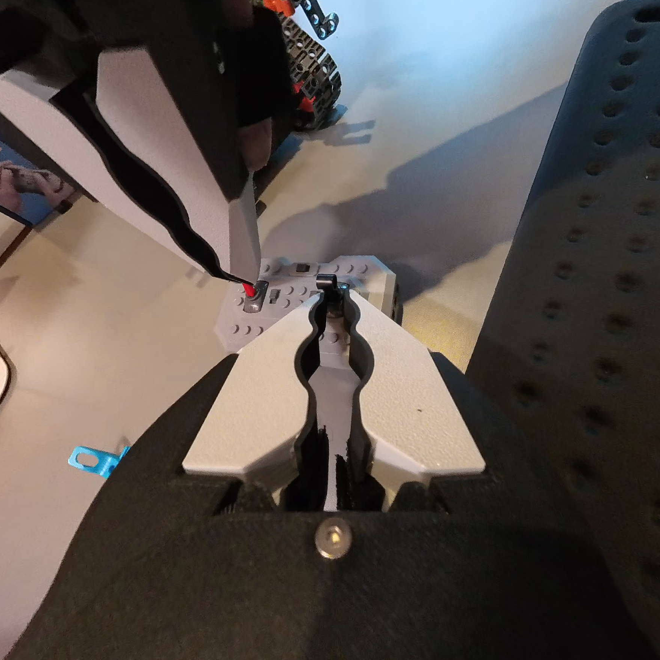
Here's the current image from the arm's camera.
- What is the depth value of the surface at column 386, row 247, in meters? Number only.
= 0.203
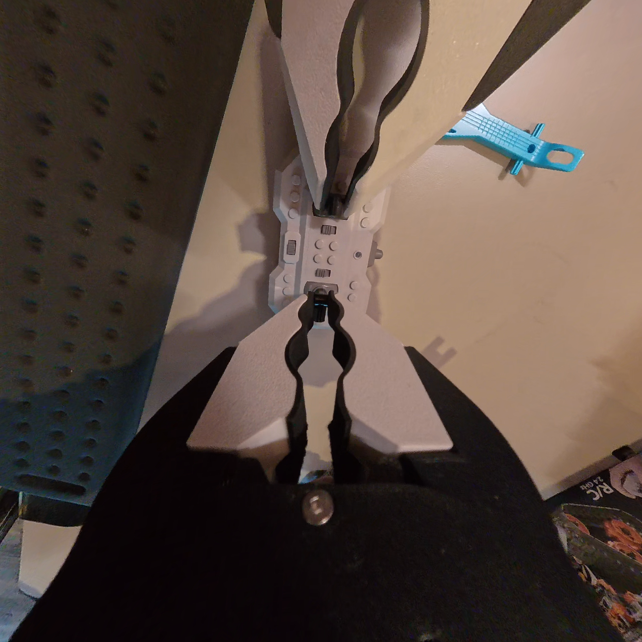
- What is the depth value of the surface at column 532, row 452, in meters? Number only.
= 0.281
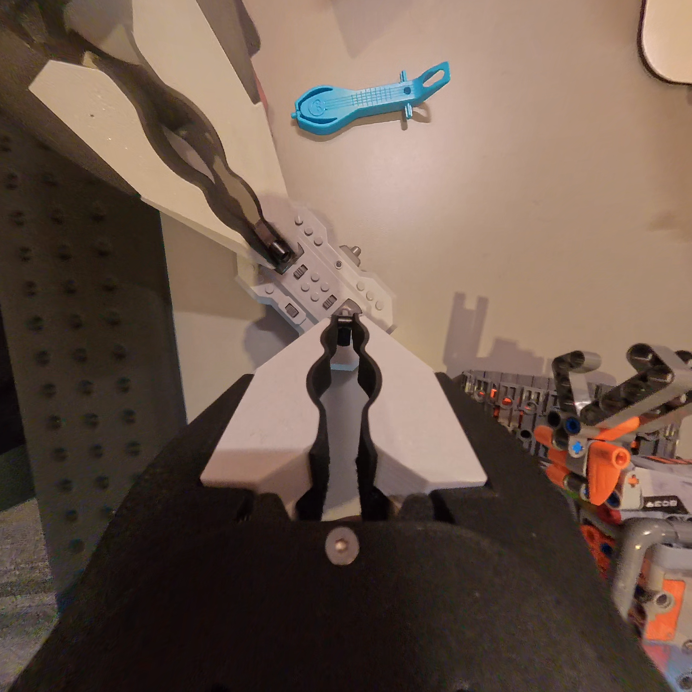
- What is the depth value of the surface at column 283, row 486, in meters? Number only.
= 0.067
